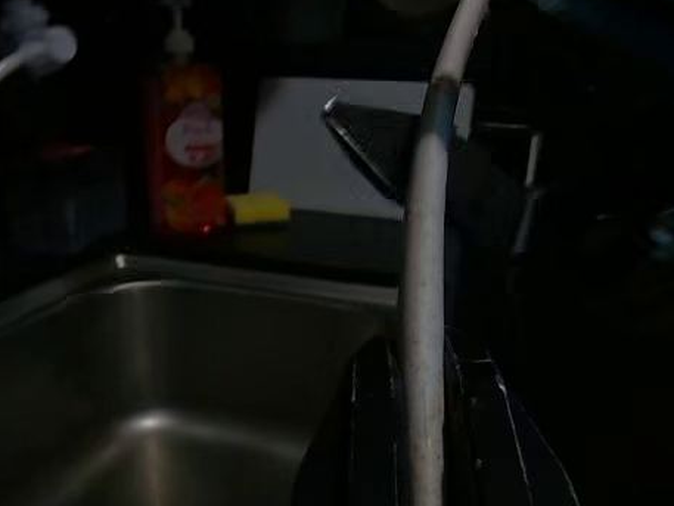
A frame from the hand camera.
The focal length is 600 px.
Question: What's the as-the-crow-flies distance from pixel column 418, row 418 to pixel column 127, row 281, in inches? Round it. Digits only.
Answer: 26

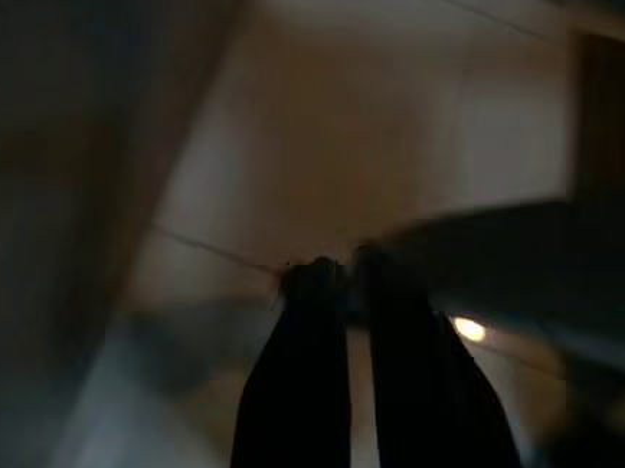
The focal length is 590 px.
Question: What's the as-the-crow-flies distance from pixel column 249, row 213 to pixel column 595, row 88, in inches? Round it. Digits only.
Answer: 25

